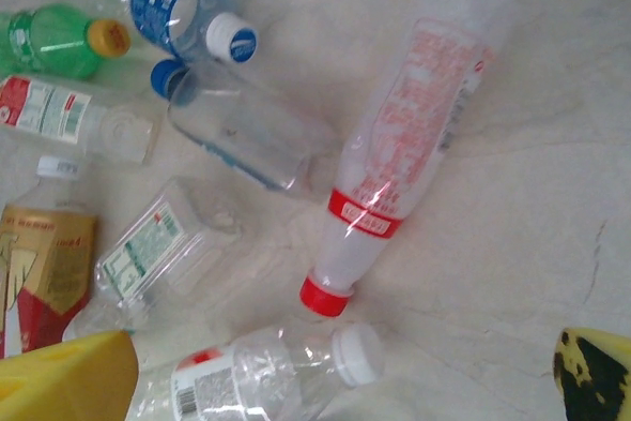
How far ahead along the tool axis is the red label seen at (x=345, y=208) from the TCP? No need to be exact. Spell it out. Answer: Fourteen centimetres
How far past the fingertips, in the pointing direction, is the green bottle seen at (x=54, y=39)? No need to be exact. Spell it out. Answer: Thirty centimetres
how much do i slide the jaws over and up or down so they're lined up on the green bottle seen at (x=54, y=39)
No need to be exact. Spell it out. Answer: Twenty-four centimetres to the left, three centimetres up
